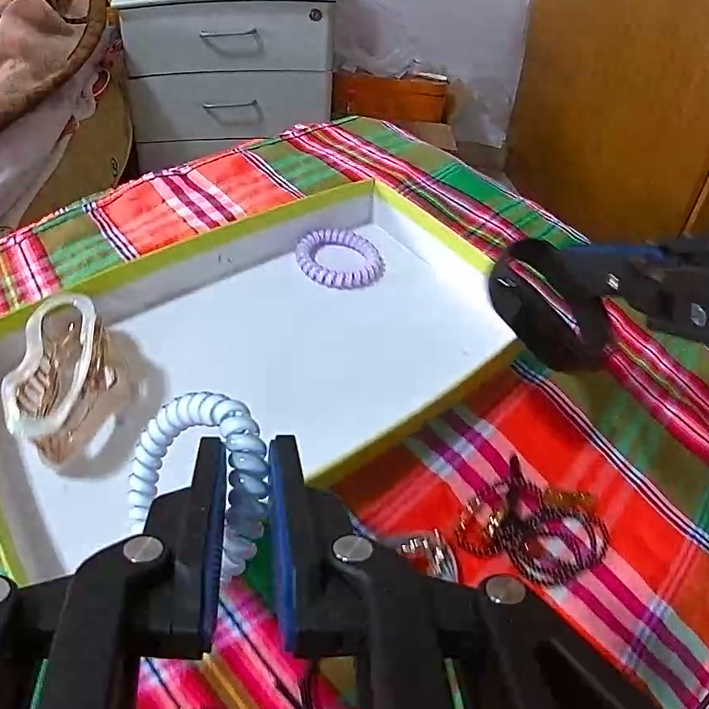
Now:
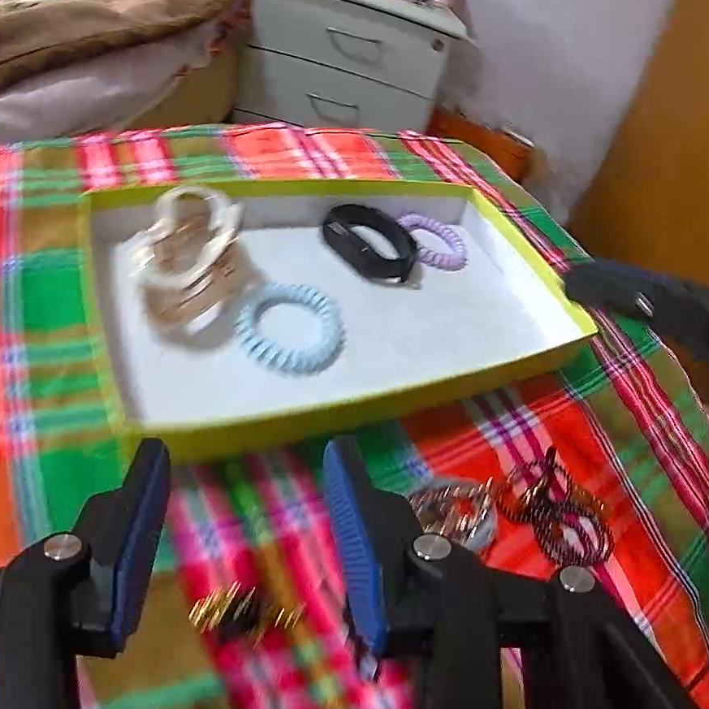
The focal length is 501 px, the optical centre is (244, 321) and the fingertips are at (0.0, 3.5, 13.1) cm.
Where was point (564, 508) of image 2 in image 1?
[541, 518]
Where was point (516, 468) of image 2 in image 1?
[475, 495]
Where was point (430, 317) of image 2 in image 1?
[349, 352]
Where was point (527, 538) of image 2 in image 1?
[500, 568]
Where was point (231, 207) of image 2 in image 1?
[90, 318]
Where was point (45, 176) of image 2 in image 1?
out of view
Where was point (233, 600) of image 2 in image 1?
out of view
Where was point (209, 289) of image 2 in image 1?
[93, 409]
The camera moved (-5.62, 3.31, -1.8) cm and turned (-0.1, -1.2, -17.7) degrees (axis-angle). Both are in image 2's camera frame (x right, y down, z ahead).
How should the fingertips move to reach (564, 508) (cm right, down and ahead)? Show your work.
Same point in image 1: (541, 518)
Lens distortion: too large to triangulate
Depth by eye ≈ 20.5 cm
Right of the camera ≈ 16.4 cm
Down from the camera ≈ 9.6 cm
From the fingertips = (right, down, depth) - fingertips = (16.4, 9.6, 20.5) - (0.0, 3.5, 13.1) = (16.4, 6.1, 7.4) cm
Would the fingertips close on that exact spot? no
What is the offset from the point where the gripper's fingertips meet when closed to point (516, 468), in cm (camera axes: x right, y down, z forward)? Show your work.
Same point in image 1: (475, 495)
Lens distortion: too large to triangulate
Depth by eye ≈ 21.7 cm
Right of the camera ≈ 13.6 cm
Down from the camera ≈ 7.3 cm
From the fingertips = (right, down, depth) - fingertips = (13.6, 7.3, 21.7) - (0.0, 3.5, 13.1) = (13.6, 3.8, 8.6) cm
Would the fingertips close on that exact spot? no
